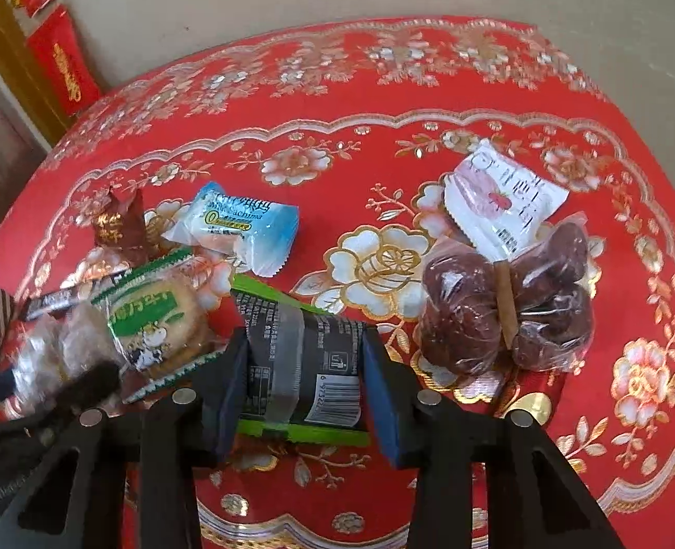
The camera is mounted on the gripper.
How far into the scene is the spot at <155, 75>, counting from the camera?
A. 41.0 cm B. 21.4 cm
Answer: A
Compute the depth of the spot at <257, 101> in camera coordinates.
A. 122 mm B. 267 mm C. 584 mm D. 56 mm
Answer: B
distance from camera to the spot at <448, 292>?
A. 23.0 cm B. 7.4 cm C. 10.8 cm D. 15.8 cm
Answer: C
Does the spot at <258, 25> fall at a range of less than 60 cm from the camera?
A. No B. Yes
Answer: B
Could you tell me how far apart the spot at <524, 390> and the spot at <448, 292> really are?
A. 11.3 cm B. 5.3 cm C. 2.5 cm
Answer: B
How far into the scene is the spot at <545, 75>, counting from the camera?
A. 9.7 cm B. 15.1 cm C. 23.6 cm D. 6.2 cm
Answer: C
